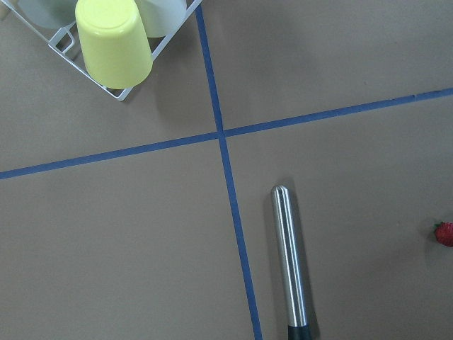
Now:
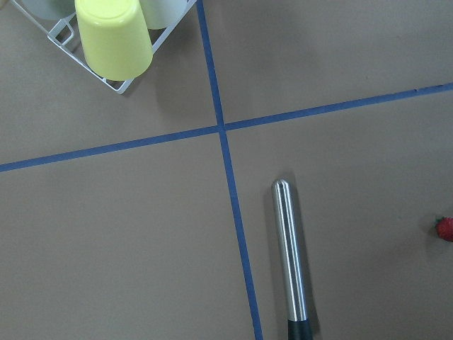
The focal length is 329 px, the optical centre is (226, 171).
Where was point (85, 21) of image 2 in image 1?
[85, 31]
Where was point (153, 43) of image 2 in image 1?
[152, 51]
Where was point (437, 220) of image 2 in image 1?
[436, 225]
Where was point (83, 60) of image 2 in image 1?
[83, 68]
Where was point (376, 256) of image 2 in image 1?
[375, 261]
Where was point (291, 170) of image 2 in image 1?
[290, 176]
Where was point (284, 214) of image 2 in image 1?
[284, 220]
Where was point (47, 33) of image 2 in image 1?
[48, 42]
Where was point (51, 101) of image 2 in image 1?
[52, 108]
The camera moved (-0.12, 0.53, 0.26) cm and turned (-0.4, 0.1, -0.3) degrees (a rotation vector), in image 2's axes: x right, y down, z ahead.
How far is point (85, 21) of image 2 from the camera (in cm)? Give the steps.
In image 1: (85, 31)
Lens distortion: small
Corrected for the turn = (85, 31) rotated by (0.4, -0.1, 0.3) degrees = (85, 27)
Parallax in y = 27 - 21 = 6 px, too small to triangulate
Depth ≈ 30.0 cm
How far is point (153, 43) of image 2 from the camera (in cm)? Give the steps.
In image 1: (152, 51)
Lens distortion: small
Corrected for the turn = (152, 51) rotated by (0.4, -0.1, 0.3) degrees = (152, 48)
Parallax in y = 48 - 43 = 5 px, too small to triangulate
Depth ≈ 44.7 cm
